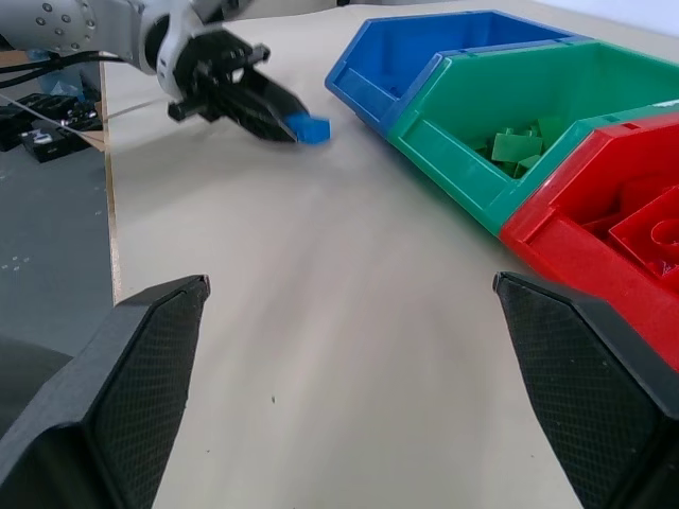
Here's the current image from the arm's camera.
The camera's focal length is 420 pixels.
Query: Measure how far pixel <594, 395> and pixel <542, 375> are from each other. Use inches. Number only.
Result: 0.6
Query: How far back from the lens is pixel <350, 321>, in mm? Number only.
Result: 207
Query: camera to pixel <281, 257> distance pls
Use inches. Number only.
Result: 9.6
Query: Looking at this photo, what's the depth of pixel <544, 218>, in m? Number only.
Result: 0.202
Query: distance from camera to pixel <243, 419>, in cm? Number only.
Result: 16.8
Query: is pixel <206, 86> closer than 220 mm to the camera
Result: no
